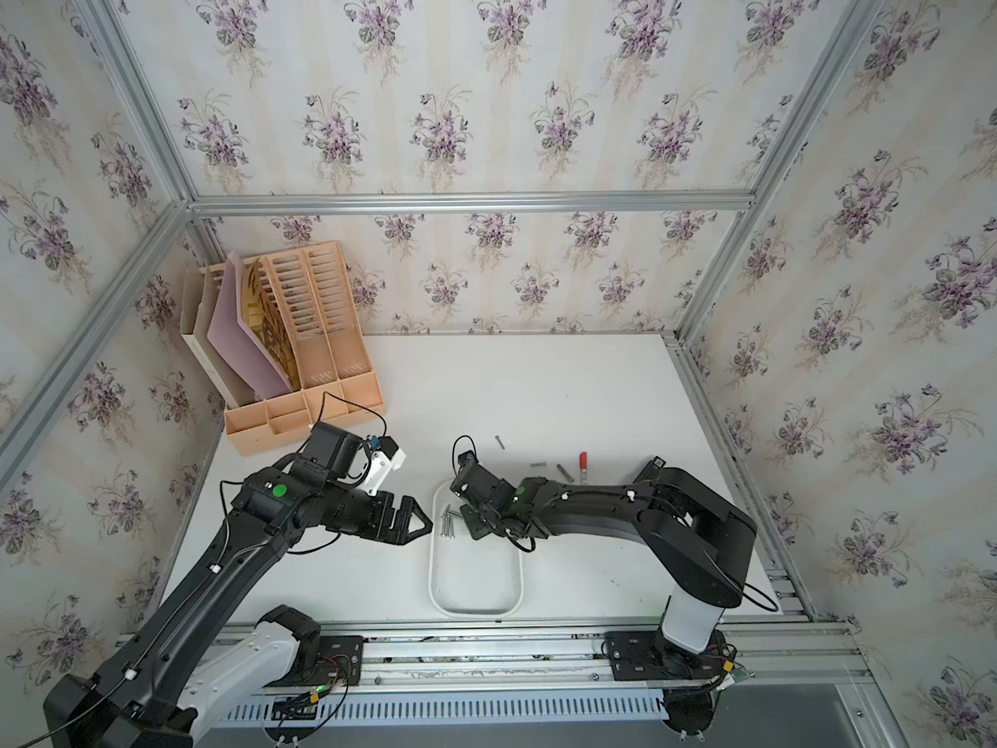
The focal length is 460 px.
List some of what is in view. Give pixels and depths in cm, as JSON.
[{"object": "white ribbed cable duct", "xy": [524, 707], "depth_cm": 71.2}, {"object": "aluminium front rail", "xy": [430, 659], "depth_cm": 76.3}, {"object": "peach plastic desk organizer", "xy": [313, 290], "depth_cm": 109.3}, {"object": "purple folder", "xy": [230, 338], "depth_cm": 85.7}, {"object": "beige folder", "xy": [197, 311], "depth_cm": 84.4}, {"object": "patterned brown book", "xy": [259, 297], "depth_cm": 102.4}]
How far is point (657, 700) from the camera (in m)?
0.720
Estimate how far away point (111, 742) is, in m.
0.357
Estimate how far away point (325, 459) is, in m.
0.564
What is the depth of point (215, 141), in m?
0.888
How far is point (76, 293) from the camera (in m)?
0.701
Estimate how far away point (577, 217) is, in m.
1.030
